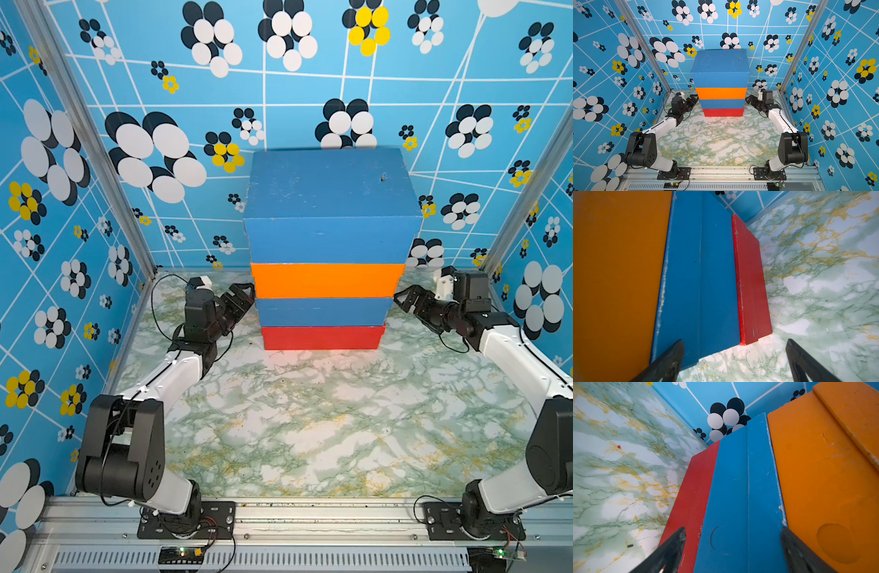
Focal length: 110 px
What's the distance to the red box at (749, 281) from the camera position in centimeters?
Approx. 21.9 cm

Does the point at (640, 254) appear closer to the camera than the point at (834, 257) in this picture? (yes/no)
Yes

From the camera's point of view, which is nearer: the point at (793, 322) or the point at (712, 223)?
The point at (712, 223)

